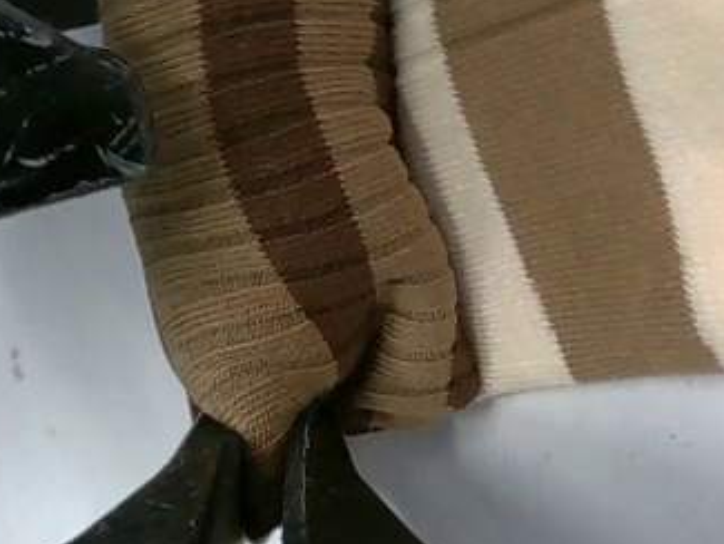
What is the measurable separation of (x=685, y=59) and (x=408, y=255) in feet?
0.141

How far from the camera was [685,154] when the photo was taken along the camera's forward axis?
10.8cm

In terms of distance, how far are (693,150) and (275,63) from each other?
55 millimetres

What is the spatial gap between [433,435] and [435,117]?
0.174ft

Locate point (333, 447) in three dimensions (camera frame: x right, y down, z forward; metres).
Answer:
(-0.004, 0.023, 0.114)

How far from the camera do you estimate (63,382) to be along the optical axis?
0.215 m

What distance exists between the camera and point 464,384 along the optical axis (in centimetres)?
13.1

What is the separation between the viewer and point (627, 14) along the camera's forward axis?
10.9 cm

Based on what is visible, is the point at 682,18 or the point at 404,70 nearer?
the point at 682,18

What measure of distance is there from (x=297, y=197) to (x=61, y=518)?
14.8 centimetres

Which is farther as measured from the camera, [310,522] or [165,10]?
[165,10]

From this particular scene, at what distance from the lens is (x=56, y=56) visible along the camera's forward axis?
89 mm

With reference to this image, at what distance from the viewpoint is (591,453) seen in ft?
0.424

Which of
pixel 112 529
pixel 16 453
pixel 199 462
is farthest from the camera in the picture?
pixel 16 453

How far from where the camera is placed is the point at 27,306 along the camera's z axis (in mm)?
221

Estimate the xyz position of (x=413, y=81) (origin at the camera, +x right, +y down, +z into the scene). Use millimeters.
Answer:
(7, -27, 129)

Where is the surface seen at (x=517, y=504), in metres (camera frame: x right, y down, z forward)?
(0.024, 0.037, 0.138)

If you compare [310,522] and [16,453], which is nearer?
[310,522]

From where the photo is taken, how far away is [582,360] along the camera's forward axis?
0.122 m

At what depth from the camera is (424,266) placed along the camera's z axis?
125 millimetres

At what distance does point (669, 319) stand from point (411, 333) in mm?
34

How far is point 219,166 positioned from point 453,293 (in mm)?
38

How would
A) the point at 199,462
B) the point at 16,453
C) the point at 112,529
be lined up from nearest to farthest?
1. the point at 112,529
2. the point at 199,462
3. the point at 16,453
